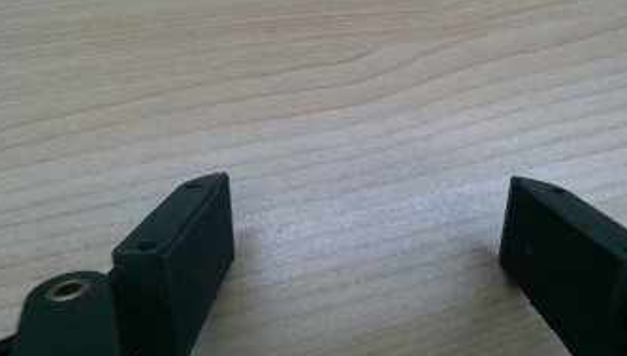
distance from camera to the spot at pixel (241, 21) - 153 mm
greater camera distance (the spot at pixel (578, 245), the spot at pixel (287, 125)) - the spot at pixel (287, 125)
closer one (the spot at pixel (347, 289), the spot at pixel (426, 48)) - the spot at pixel (347, 289)
depth reading for the spot at pixel (241, 145) - 128 mm
the spot at pixel (100, 228) range from camera - 115 mm
